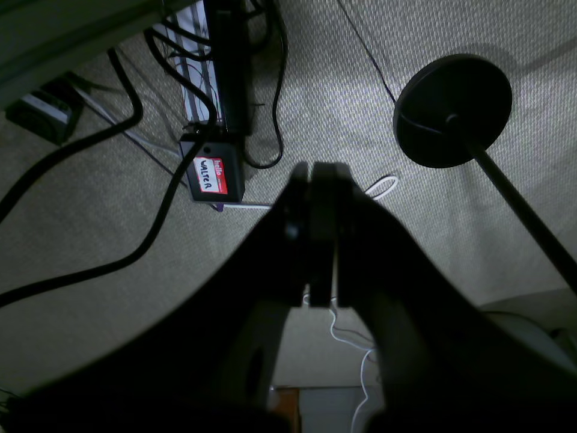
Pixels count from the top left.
far object the spot at pixel (x=205, y=177) vs the spot at pixel (x=559, y=352):
spot at pixel (x=559, y=352)
labelled black box visible:
Yes
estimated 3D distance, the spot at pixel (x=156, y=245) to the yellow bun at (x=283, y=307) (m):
No yellow bun visible
